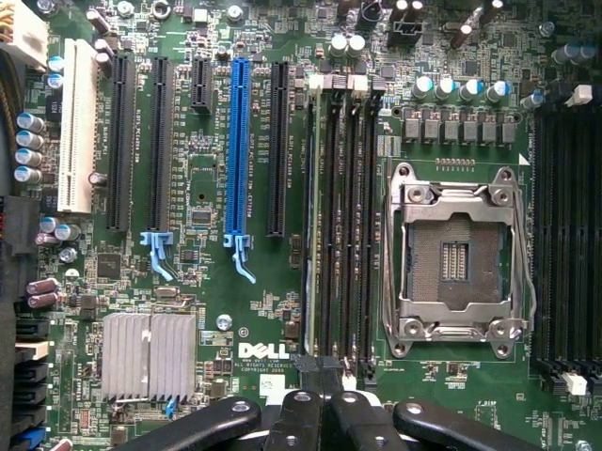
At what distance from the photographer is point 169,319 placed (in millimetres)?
188

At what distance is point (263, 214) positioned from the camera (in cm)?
19.7

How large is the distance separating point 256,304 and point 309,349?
0.036 m

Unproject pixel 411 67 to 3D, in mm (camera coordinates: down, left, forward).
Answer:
(-89, -61, 201)

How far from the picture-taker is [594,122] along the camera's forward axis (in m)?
0.200

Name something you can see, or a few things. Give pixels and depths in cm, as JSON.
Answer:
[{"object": "open CPU socket", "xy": [456, 255], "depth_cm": 19.8}, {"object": "finned heatsink", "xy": [149, 352], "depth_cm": 18.7}, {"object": "ram", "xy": [309, 215], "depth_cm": 19.3}]

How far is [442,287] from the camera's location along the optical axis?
0.196 m

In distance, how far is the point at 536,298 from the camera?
0.196m

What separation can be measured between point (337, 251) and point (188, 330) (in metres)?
0.086

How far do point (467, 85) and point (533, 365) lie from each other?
154mm

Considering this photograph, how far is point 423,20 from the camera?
0.202m

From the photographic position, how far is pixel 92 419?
192 millimetres

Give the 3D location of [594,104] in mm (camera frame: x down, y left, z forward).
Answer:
(-65, -152, 190)

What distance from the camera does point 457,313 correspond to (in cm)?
19.4

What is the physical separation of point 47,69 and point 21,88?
1.7 centimetres
